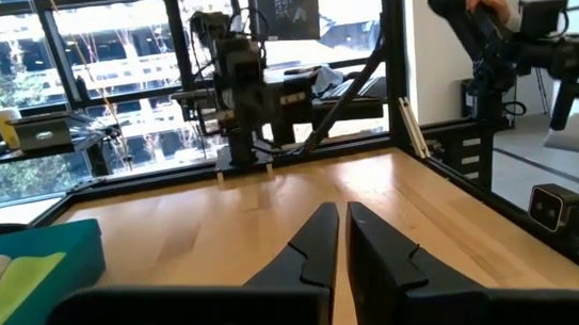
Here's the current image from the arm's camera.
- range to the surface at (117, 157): 231 cm
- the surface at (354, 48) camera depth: 284 cm
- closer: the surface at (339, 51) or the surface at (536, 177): the surface at (536, 177)
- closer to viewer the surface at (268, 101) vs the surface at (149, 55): the surface at (268, 101)
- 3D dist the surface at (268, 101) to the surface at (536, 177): 221 cm
